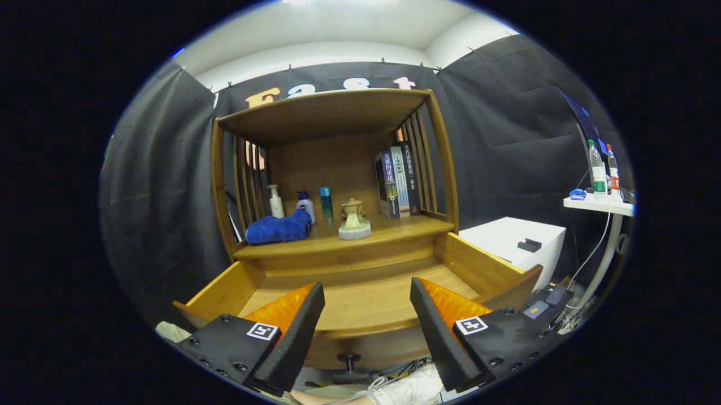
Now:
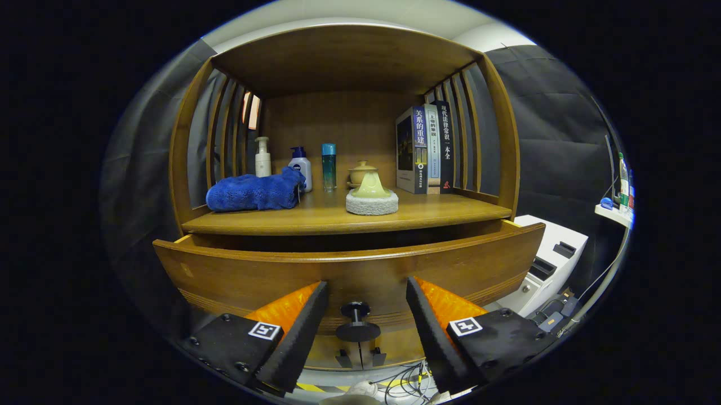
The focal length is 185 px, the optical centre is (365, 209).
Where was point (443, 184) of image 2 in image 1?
[411, 208]
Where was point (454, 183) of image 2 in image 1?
[421, 206]
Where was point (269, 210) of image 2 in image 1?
[291, 241]
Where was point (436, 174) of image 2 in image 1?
[405, 202]
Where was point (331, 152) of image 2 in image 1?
[327, 193]
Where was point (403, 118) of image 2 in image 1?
[378, 158]
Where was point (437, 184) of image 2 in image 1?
[407, 210]
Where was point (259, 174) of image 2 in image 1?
[275, 214]
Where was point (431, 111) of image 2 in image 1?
[396, 152]
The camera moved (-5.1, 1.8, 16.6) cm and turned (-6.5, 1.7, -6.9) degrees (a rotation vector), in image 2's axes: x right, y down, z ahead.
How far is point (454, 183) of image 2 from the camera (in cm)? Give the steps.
Match in image 1: (421, 206)
Lens distortion: too large to triangulate
Estimated depth: about 42.5 cm
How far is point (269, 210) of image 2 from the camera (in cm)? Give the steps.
Match in image 1: (291, 241)
Lens distortion: too large to triangulate
Estimated depth: about 28.2 cm
